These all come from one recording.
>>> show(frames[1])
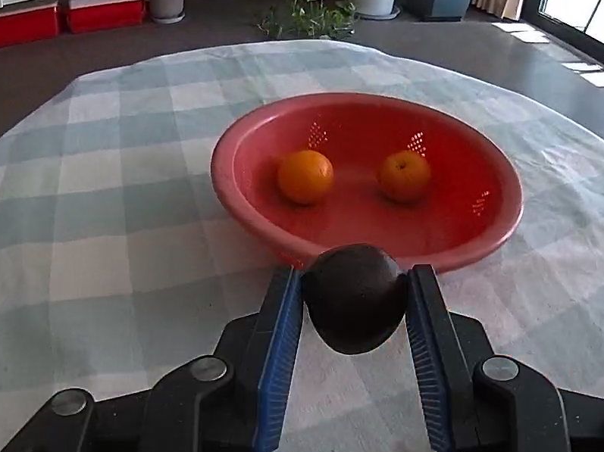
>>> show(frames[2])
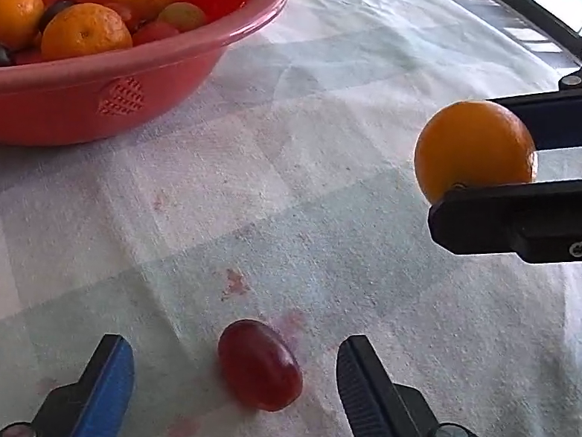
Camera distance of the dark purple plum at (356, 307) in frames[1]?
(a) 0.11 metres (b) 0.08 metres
(a)
